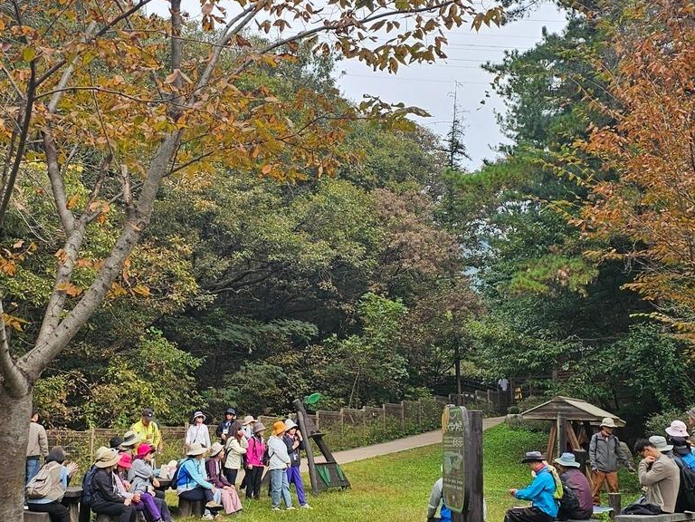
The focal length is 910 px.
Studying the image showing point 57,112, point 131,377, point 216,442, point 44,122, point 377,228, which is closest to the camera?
point 44,122

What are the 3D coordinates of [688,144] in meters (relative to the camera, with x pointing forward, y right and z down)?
(9.31, 3.31, -1.13)

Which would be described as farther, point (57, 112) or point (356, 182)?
point (356, 182)

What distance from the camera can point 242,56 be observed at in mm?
5256

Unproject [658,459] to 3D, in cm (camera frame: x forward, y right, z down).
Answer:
(1012, 332, 213)

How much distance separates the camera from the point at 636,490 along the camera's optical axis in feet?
66.2

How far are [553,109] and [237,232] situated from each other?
10.5 meters

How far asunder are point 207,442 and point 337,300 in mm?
18985

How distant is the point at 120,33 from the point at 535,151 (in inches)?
835

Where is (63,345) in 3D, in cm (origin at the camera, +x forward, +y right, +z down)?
(436, -139, 41)

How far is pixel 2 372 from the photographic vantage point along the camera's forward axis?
13.4 feet

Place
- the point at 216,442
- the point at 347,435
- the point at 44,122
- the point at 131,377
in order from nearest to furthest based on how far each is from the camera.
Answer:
the point at 44,122 < the point at 216,442 < the point at 131,377 < the point at 347,435

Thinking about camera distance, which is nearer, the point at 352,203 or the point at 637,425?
the point at 637,425

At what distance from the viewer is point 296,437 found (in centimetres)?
1697

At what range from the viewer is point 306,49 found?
6286mm

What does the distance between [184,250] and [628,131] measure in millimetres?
16060

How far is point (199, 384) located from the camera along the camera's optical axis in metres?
32.0

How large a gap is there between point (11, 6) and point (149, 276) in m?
17.8

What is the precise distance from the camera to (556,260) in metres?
24.4

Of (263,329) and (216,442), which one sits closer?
(216,442)

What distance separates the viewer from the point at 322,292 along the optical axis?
111 ft

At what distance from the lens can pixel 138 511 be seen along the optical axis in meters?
12.0

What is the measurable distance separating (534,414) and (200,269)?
1298 centimetres
